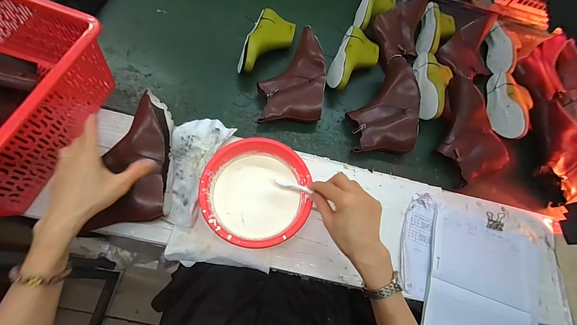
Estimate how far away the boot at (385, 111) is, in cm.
59.8
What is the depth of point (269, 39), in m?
0.615
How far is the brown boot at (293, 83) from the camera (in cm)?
61.2
